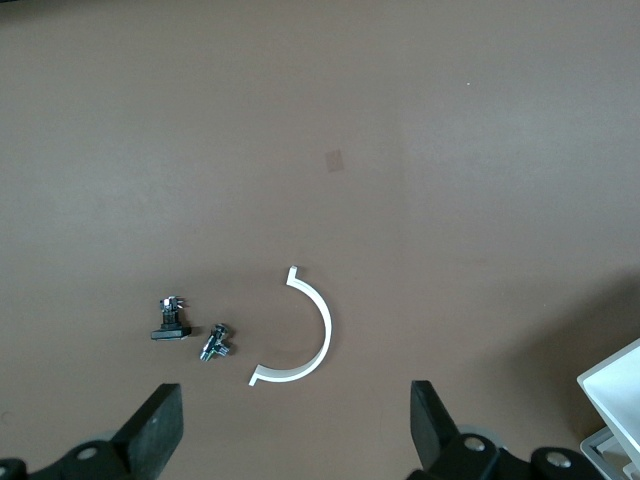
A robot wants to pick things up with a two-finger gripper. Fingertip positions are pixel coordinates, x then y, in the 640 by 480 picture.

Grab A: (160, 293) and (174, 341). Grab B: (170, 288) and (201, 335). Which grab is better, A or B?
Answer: A

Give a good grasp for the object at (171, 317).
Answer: [[153, 327], [194, 328]]

